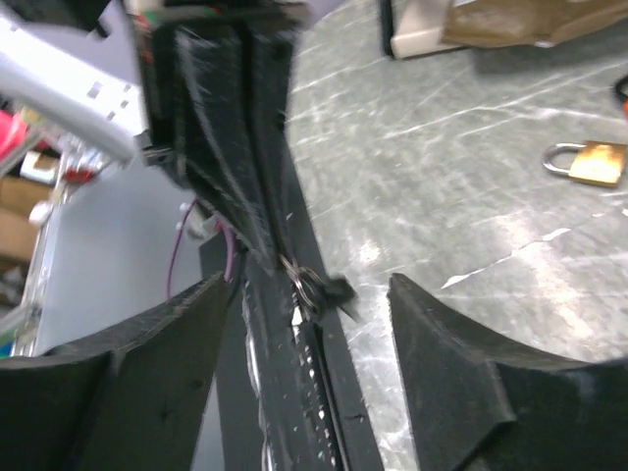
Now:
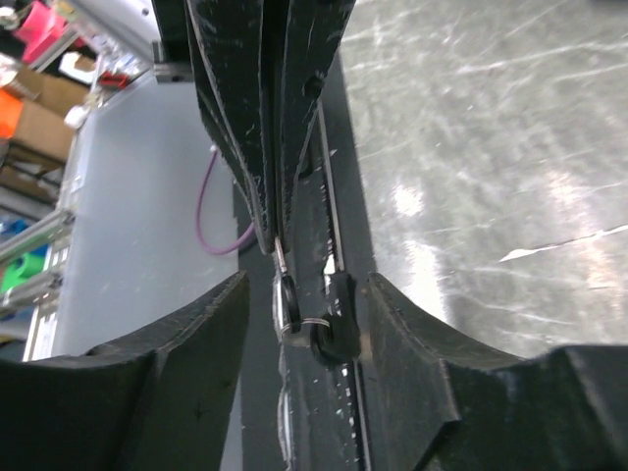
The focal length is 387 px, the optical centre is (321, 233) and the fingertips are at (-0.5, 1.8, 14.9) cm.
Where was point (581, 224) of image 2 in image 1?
[499, 247]
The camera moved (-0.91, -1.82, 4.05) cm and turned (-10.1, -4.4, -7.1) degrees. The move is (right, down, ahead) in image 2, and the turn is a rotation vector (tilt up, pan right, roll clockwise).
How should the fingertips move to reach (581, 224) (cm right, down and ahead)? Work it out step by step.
Match in image 1: (499, 247)
Lens distortion: small
Corrected for the turn = (499, 247) rotated by (10.1, 4.4, 7.1) degrees = (538, 203)
Disparity in x = 538 - 581 = -43 px
Pixels from centre = 538 - 321 = 217 px
Depth = (focal length × move right - pixels from centre × move ahead) / disparity = (387 × (-0.91) - 217 × 4.05) / (-43) = (-352.17 - 878.85) / (-43) = -1231.02 / (-43) = 28.6 cm
Right of the camera ≈ 19.5 cm
Down from the camera ≈ -0.7 cm
From the fingertips = (right, down, depth) - fingertips = (19.5, -0.7, 28.6) - (-0.5, 1.8, 14.9) = (20.0, -2.5, 13.7) cm
Between the fingers? no
